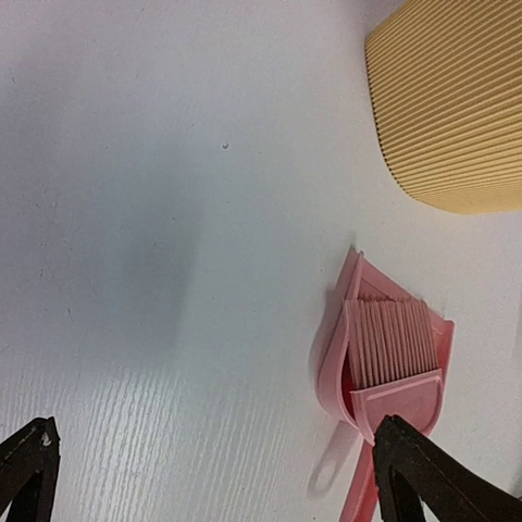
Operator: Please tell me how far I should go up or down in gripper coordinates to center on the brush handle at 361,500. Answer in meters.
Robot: 0.172 down
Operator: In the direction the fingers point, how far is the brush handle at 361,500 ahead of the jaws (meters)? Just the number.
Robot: 0.059
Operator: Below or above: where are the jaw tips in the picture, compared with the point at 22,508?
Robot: above
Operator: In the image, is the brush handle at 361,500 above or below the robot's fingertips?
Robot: below
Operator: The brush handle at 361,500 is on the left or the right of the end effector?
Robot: right
